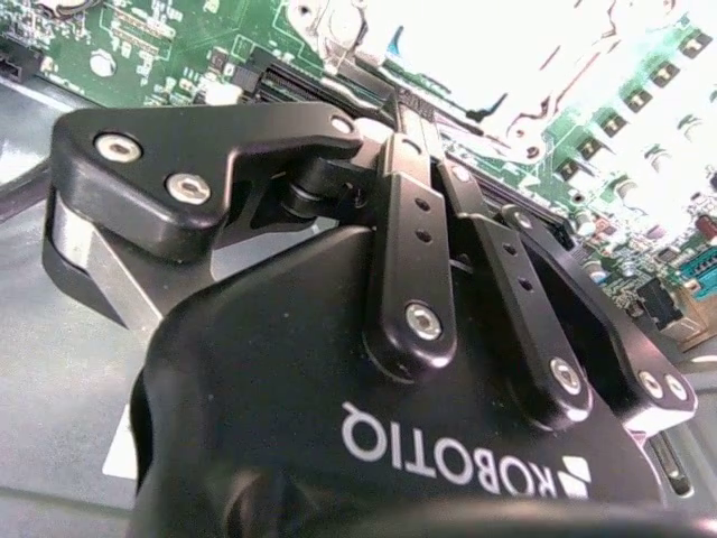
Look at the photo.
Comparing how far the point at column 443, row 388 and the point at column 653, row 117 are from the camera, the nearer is the point at column 443, row 388.
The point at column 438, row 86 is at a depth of 14 centimeters.
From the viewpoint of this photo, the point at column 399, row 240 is 8 centimeters away.
